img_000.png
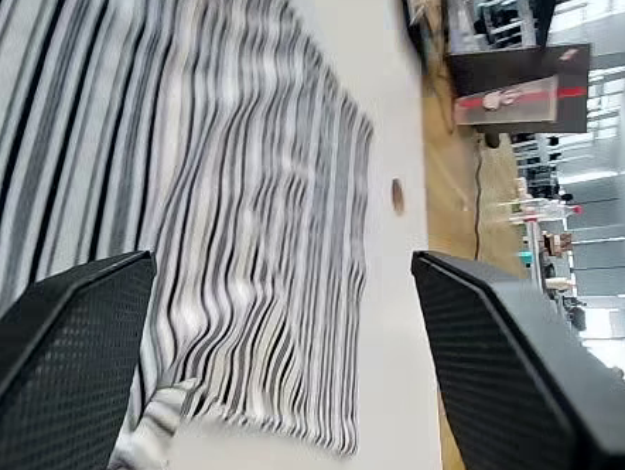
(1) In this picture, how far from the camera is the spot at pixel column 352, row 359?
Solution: 0.374 metres
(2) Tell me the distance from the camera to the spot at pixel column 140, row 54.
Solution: 0.202 metres
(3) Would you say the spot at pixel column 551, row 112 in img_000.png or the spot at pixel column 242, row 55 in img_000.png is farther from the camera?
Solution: the spot at pixel column 551, row 112 in img_000.png
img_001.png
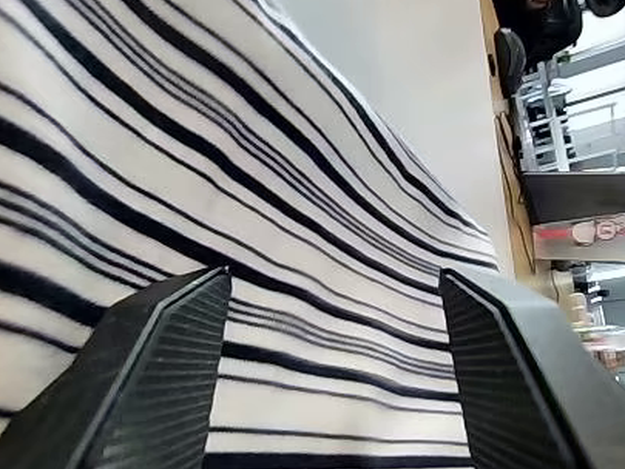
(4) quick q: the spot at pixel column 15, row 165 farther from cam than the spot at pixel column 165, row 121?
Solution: no
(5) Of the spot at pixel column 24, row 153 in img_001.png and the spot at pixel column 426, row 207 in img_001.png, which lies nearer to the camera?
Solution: the spot at pixel column 24, row 153 in img_001.png
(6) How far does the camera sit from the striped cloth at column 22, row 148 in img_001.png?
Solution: 0.078 metres
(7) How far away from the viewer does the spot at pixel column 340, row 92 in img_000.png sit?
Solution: 0.401 metres
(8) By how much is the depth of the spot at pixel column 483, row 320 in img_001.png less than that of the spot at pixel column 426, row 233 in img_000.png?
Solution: 0.546 metres
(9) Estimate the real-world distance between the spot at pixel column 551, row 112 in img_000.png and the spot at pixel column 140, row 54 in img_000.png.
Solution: 0.858 metres
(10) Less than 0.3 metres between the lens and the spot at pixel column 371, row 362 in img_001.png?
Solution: yes
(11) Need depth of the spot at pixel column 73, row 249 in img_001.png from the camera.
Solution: 0.083 metres
